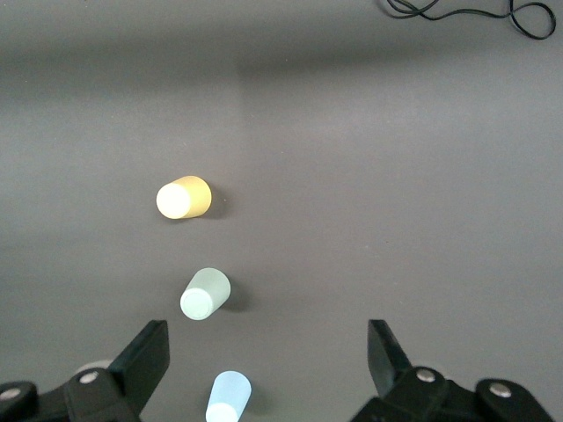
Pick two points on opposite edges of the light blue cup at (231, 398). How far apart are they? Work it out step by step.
Physical size ≈ 7.0 cm
Endpoints: (210, 393), (246, 403)
Apparent size = √((246 - 210)² + (403 - 393)²) = 37 px
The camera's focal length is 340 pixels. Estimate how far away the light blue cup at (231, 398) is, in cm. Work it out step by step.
Depth = focal length × physical size / apparent size = 340 × 7.0 / 37 = 64.3 cm
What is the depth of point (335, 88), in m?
0.580
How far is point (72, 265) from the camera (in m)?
0.662
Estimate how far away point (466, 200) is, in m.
0.591
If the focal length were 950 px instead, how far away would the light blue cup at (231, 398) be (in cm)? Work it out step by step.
Depth = focal length × physical size / apparent size = 950 × 7.0 / 37 = 179.7 cm
